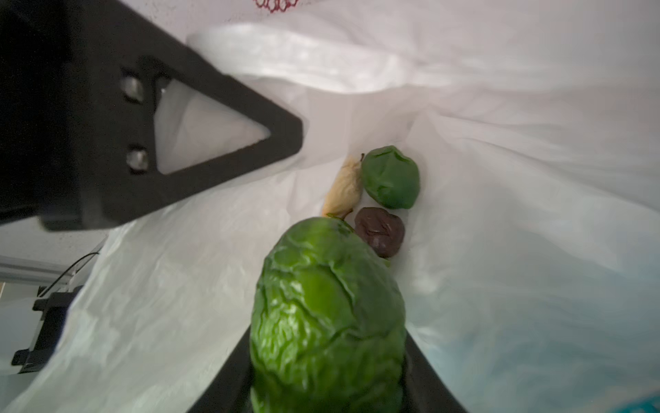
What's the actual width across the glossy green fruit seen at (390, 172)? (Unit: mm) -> 67 millimeters, roughly.
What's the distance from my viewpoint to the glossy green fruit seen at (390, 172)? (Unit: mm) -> Depth: 266 millimeters.
